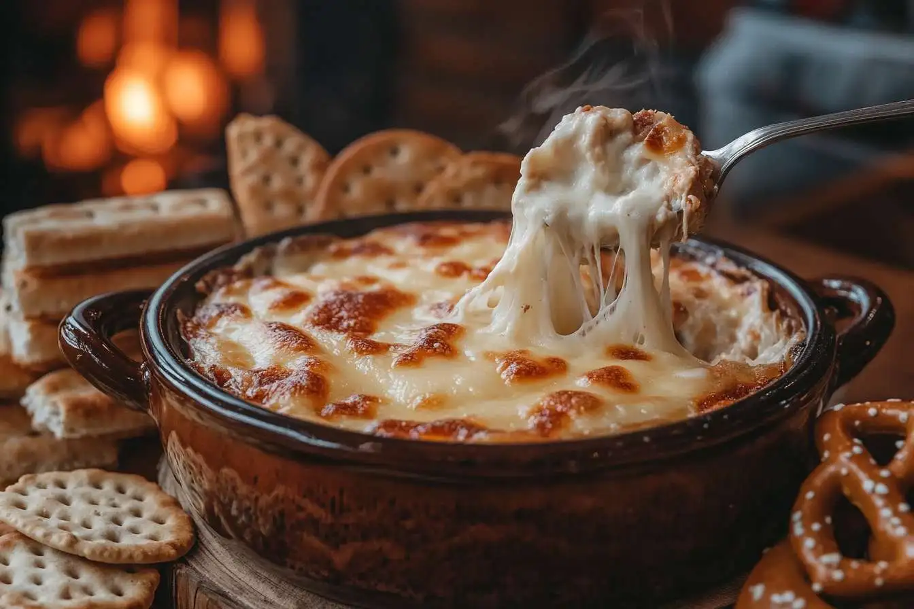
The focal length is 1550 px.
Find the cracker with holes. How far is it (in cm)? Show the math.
Location: (381, 175)
Endpoints: (308, 218), (451, 143)
Size in pixels = √((451 − 308)² + (218 − 143)²) = 161 px
Actual size ≈ 5.6 cm
Depth = focal length × actual size / size in pixels = 1550 × 5.6 / 161 = 53.9 cm
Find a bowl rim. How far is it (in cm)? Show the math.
Location: (491, 457)
Endpoints: (145, 363), (820, 391)
Size in pixels = √((820 − 145)² + (391 − 363)²) = 676 px
Actual size ≈ 15.6 cm
Depth = focal length × actual size / size in pixels = 1550 × 15.6 / 676 = 35.8 cm
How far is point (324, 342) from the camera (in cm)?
41.3
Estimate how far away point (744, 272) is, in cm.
44.8
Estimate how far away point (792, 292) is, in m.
0.426
